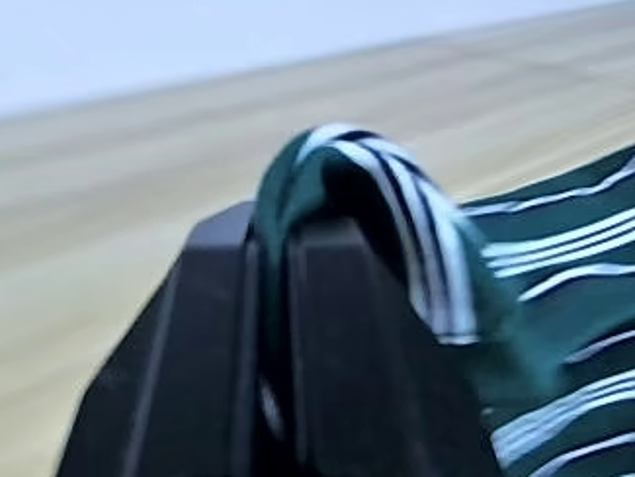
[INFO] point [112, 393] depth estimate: 2.4 inches
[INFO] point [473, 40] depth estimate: 36.5 inches
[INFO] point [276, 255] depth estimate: 3.0 inches
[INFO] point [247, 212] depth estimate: 3.2 inches
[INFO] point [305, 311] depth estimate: 2.6 inches
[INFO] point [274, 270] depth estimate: 3.0 inches
